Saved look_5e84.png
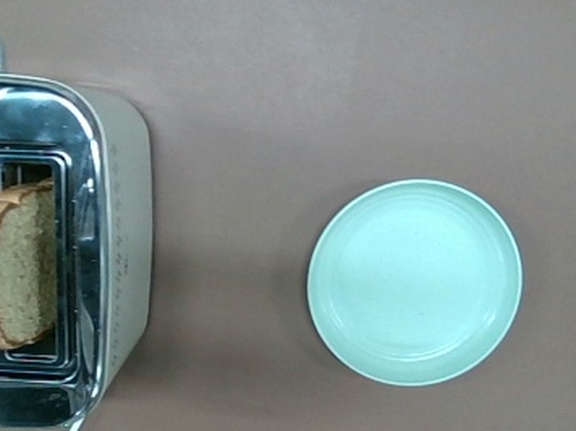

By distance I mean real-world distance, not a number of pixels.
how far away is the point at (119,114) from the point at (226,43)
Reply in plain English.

About 139 millimeters.

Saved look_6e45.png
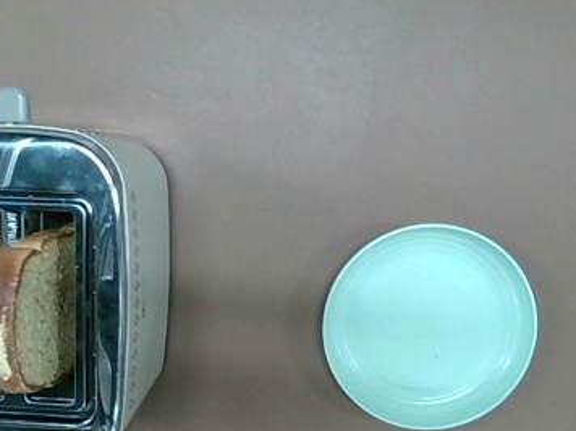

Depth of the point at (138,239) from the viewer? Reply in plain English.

Roughly 466 millimeters from the viewpoint.

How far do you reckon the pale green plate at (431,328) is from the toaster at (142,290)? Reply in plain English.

My estimate is 286 millimeters.

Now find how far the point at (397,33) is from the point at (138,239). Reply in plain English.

About 306 millimeters apart.

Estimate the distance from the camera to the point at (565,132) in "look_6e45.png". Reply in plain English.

Roughly 595 millimeters from the viewpoint.

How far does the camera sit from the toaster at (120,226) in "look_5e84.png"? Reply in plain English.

Approximately 455 millimeters.

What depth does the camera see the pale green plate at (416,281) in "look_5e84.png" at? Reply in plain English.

Around 605 millimeters.

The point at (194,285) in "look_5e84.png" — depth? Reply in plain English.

605 millimeters from the camera.

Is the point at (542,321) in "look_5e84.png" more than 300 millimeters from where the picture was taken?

Yes

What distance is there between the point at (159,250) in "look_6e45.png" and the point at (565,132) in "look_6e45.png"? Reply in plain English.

~386 millimeters

